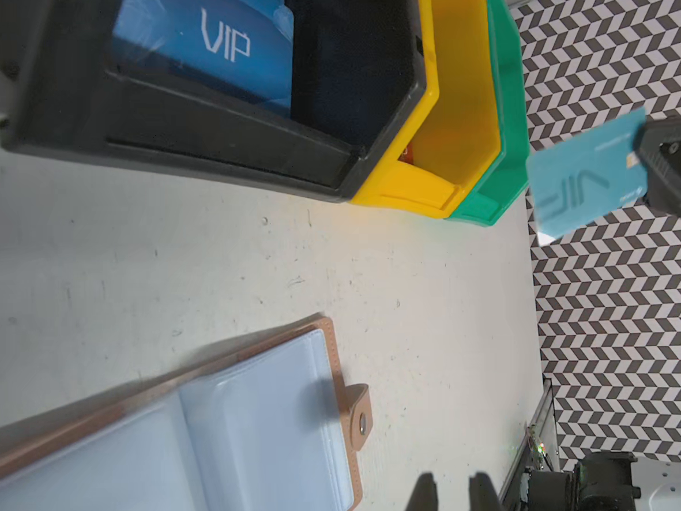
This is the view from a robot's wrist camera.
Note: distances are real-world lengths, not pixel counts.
Please determine how far apart point 345,25 and point 99,101 are. Answer: Somewhere around 12.4 centimetres.
What distance is point 143,284 from the camera at? Answer: Around 15.7 centimetres.
Which is farther away in this picture, point 345,324 or point 345,25? Answer: Farther: point 345,324
What distance is point 270,245 from the camera at? Answer: 20.5 centimetres from the camera.
Could you figure out which of point 290,169 and point 99,101 is farther away? Answer: That would be point 290,169.
What depth does the camera see point 556,32 at? Answer: I'd say 70.6 centimetres.
